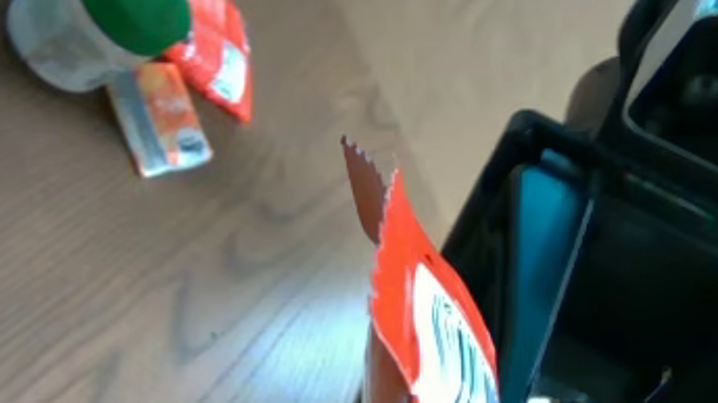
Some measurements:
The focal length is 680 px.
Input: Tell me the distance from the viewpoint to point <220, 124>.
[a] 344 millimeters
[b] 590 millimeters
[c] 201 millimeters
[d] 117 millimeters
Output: b
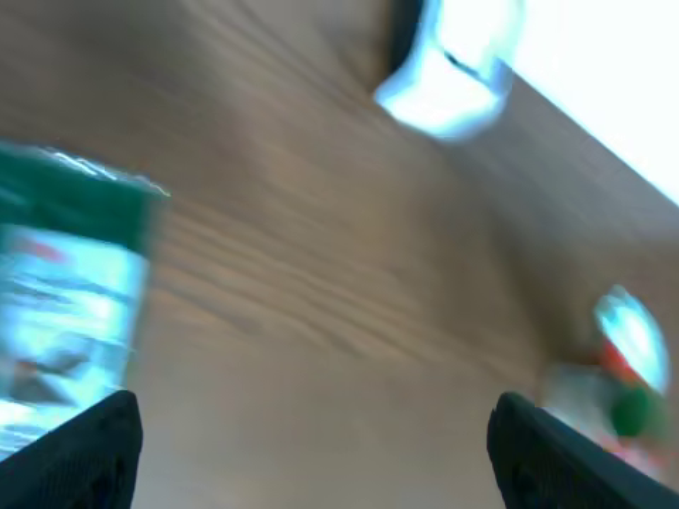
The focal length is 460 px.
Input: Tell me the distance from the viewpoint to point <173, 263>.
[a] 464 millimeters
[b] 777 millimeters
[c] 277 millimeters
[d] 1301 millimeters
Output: c
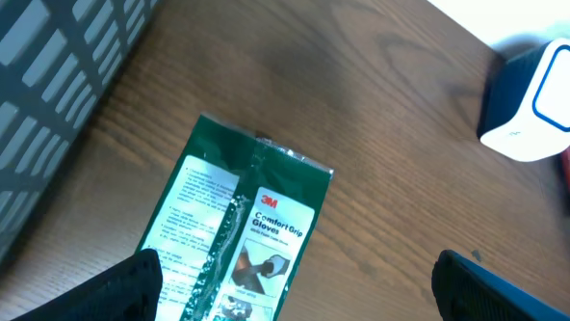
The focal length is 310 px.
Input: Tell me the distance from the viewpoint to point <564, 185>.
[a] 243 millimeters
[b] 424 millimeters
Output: b
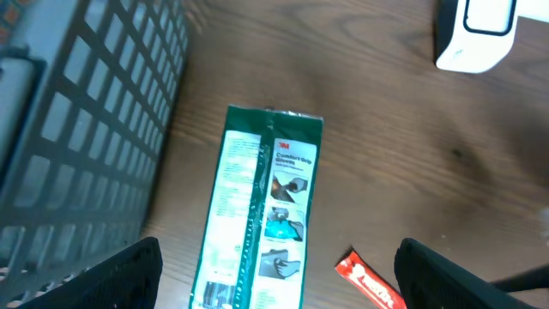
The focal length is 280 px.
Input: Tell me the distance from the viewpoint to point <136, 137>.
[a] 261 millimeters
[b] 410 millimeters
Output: a
